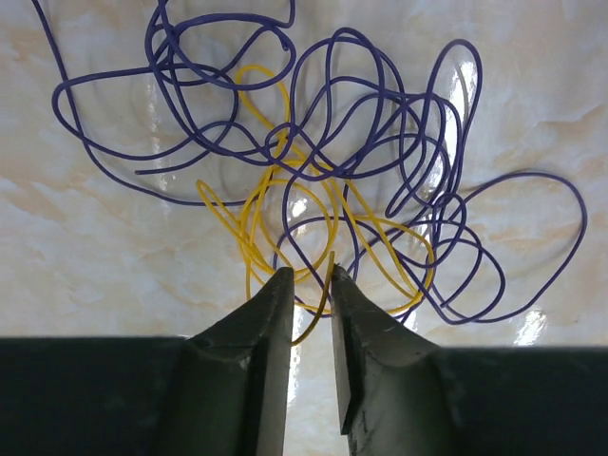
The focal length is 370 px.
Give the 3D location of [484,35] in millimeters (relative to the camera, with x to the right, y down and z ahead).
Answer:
(71, -77, 147)

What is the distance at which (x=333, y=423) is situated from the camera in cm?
26.5

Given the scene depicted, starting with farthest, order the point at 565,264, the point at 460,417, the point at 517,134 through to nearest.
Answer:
the point at 565,264 → the point at 517,134 → the point at 460,417

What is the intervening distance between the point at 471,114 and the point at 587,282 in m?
0.128

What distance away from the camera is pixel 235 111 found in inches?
6.23

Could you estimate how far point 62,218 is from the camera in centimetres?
18.3

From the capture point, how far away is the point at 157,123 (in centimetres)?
16.2

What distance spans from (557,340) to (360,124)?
7.38 inches

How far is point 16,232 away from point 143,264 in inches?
2.52

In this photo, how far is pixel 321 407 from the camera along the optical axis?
25.6 cm

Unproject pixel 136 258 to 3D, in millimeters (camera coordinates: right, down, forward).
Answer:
(-91, 16, 195)

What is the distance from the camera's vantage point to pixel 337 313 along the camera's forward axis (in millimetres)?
99

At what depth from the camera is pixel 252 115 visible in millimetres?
160

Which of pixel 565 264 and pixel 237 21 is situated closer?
pixel 237 21

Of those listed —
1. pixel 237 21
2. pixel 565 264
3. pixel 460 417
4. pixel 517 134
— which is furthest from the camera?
pixel 565 264

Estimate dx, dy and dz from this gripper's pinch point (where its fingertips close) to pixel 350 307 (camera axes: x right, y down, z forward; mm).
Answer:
(10, 2, -50)

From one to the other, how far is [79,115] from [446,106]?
0.160 m

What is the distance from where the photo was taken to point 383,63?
0.497 ft

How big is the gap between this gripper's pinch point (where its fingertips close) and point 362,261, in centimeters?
5.6

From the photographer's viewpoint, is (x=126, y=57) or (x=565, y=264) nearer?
(x=126, y=57)

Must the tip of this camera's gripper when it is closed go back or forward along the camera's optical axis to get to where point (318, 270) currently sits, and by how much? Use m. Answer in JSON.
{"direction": "forward", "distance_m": 0.051}

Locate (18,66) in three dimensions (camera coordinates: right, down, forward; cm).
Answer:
(-11.8, -6.6, 15.0)

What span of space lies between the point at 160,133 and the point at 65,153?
4.6cm

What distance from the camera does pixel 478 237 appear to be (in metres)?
0.192

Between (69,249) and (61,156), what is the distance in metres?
0.051

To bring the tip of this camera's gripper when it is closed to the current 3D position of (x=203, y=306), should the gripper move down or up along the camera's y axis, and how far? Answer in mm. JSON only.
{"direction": "down", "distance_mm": 25}

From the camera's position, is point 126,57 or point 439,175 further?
point 439,175
